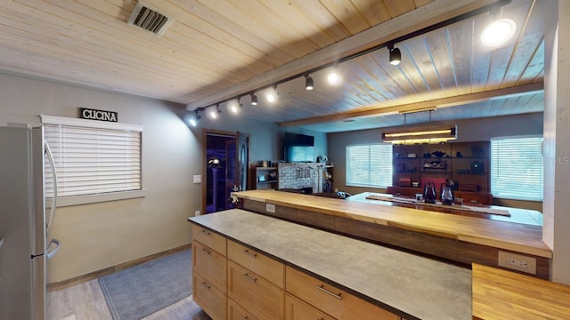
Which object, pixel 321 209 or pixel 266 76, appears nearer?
pixel 321 209

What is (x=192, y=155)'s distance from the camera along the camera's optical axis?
12.8 feet

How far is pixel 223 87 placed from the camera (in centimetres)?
292

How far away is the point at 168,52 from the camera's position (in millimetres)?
1989

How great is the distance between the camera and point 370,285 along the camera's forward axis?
109cm

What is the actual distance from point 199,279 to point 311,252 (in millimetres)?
1322

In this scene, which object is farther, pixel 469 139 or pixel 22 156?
pixel 469 139

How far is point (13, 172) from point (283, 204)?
6.46 ft

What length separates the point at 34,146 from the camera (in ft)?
4.99

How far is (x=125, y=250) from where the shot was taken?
10.5 feet

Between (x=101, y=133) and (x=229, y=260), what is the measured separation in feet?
8.71

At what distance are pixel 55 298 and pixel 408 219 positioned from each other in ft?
12.3

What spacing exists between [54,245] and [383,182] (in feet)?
21.7

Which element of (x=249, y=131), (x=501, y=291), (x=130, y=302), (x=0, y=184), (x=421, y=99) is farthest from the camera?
(x=249, y=131)

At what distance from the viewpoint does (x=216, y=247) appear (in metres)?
1.93

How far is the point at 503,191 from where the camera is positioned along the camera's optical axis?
4.70 meters

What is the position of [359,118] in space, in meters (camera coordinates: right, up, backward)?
(1.55, 0.87, -4.60)

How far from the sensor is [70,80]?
2643 millimetres

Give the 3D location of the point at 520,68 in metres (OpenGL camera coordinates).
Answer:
(2.38, 0.93, -2.22)

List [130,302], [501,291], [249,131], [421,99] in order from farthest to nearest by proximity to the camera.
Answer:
[249,131] > [421,99] > [130,302] > [501,291]

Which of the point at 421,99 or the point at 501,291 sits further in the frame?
the point at 421,99

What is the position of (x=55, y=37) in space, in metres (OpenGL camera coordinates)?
(-1.82, 0.97, -1.75)

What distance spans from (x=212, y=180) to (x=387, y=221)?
5.56m
